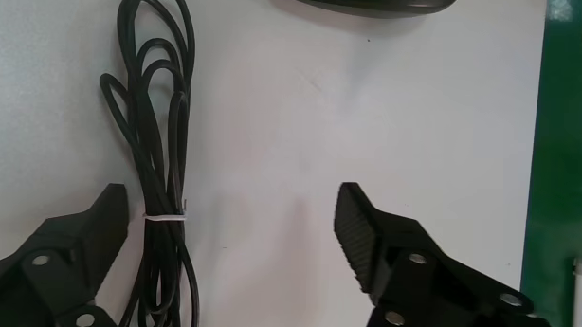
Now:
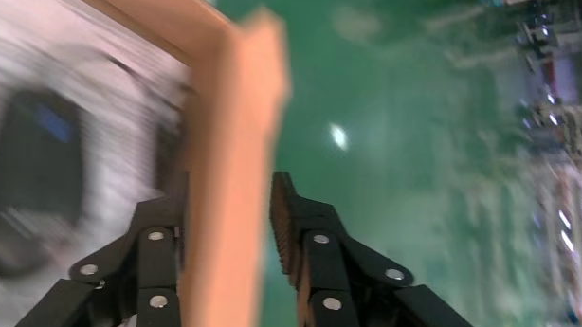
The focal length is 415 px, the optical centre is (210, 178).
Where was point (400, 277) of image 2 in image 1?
on the gripper
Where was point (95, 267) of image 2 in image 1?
on the gripper
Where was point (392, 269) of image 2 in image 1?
on the gripper
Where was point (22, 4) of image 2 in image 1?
out of view
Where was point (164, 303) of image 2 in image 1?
on the gripper
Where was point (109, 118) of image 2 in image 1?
out of view
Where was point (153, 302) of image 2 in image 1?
on the gripper
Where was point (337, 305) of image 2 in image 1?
on the gripper
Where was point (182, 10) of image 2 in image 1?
out of view
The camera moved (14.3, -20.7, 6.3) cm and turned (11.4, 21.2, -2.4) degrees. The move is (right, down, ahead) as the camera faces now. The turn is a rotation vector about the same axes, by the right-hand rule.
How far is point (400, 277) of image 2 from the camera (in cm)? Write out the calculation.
In image 1: it moves with the camera, so can't triangulate
Depth by eye ≈ 9.4 cm
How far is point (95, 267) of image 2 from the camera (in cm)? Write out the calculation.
In image 1: it moves with the camera, so can't triangulate
Depth by eye ≈ 9.6 cm
